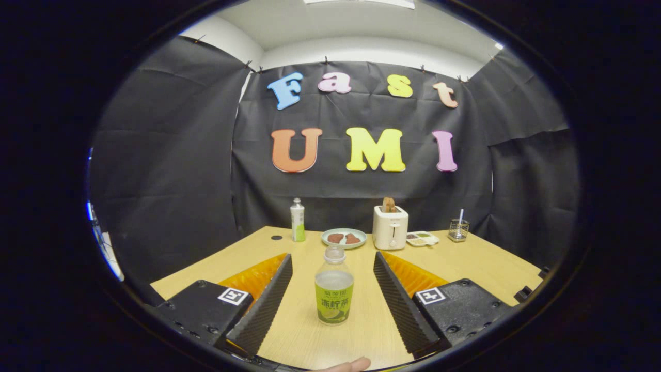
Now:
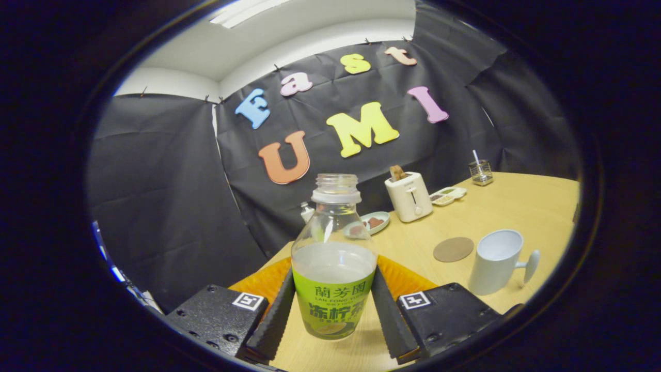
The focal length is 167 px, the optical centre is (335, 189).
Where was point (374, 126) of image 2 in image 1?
[387, 153]
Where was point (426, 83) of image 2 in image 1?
[454, 131]
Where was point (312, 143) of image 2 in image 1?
[325, 145]
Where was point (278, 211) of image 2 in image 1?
[267, 193]
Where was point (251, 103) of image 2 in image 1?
[286, 83]
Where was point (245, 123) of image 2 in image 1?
[272, 100]
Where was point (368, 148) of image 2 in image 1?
[373, 170]
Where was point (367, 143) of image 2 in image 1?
[374, 166]
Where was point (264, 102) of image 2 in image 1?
[298, 88]
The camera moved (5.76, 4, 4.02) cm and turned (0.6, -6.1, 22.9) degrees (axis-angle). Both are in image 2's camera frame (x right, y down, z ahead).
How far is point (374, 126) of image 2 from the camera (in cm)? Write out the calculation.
Match in image 1: (387, 153)
Lens distortion: too large to triangulate
Estimated depth ≈ 80.0 cm
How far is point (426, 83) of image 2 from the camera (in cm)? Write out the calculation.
Match in image 1: (454, 131)
Lens distortion: too large to triangulate
Estimated depth ≈ 71.0 cm
